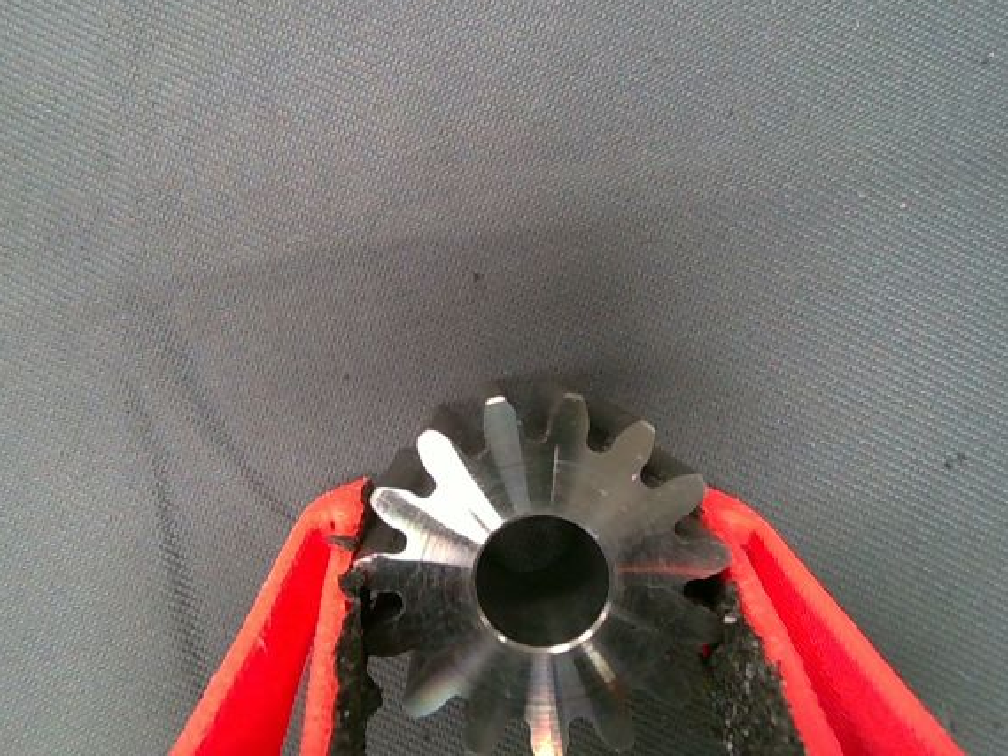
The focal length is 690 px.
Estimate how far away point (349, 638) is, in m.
0.07
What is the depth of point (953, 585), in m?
0.10
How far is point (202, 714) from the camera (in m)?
0.06
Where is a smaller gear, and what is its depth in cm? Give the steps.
Pixel: (541, 586)
Endpoints: (369, 579), (718, 570)
Span in pixels = sqrt((718 - 369)^2 + (579 - 570)^2) = 349 px
Physical span: about 3.8 cm
Distance from the camera = focal length * physical span / span in pixels = 690 * 3.8 / 349 = 7.5 cm
